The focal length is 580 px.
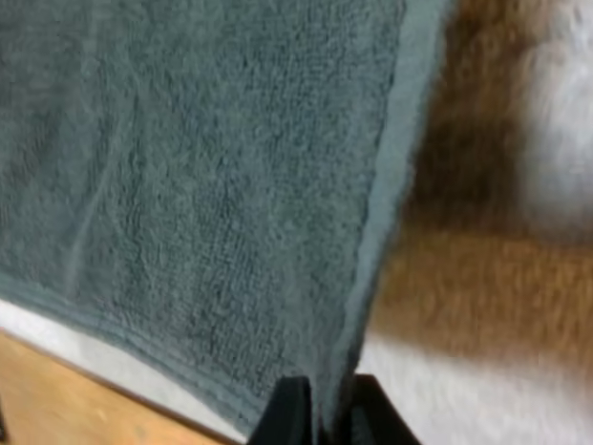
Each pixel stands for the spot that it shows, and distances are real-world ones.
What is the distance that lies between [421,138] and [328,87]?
23 mm

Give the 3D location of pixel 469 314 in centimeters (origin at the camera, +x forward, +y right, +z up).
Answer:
(16.3, 4.8, -2.6)

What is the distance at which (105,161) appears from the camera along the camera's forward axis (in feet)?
0.620

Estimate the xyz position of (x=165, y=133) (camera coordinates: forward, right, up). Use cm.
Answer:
(16.7, -3.7, 2.6)

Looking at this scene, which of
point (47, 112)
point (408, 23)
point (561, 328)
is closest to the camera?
point (408, 23)

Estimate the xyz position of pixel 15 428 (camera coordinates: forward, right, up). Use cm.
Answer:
(41.6, -20.0, -14.7)

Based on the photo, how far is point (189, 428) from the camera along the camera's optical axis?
27.6 centimetres

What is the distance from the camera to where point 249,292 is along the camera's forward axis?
0.158 m

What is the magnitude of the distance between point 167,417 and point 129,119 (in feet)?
0.547

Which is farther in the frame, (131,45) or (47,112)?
(47,112)

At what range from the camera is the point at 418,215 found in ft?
0.495

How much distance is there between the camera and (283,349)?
0.501 ft

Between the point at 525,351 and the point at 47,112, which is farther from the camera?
the point at 47,112

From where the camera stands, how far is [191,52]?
153mm

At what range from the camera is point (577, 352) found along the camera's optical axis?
0.148 m

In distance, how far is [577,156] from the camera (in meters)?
0.130

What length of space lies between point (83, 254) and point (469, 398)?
0.445 ft

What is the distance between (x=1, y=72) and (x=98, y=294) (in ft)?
0.295

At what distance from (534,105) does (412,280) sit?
0.062 metres

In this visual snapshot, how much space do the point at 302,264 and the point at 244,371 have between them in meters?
0.042

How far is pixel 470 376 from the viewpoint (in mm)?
169

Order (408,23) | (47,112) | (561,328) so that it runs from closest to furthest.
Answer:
1. (408,23)
2. (561,328)
3. (47,112)
